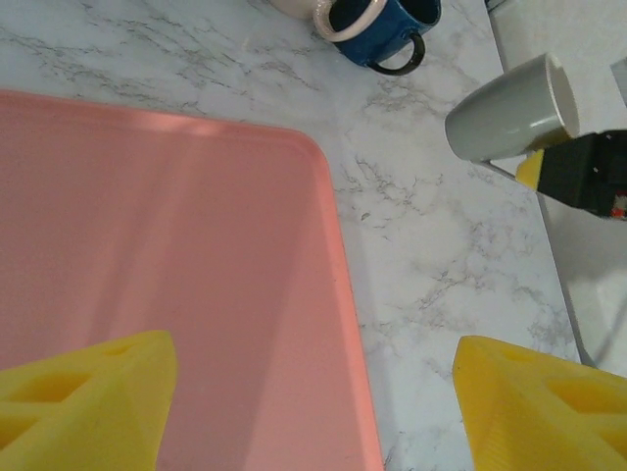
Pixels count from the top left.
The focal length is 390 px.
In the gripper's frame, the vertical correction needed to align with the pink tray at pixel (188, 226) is 2.2 inches down.
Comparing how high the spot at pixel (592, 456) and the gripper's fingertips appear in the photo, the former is lower.
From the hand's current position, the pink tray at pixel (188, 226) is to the left.
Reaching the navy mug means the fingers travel 3.1 inches to the right, 2.8 inches up and 13.3 inches forward.
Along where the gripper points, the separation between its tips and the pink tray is 6.6 inches.
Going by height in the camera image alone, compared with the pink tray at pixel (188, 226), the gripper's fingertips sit lower.
